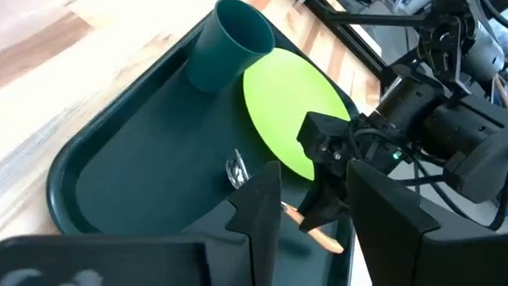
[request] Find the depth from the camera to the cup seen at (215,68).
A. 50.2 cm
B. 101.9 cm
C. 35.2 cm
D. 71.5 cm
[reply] C
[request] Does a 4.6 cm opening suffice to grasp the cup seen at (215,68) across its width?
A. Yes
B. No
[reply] B
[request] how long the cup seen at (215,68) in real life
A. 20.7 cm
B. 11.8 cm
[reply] B
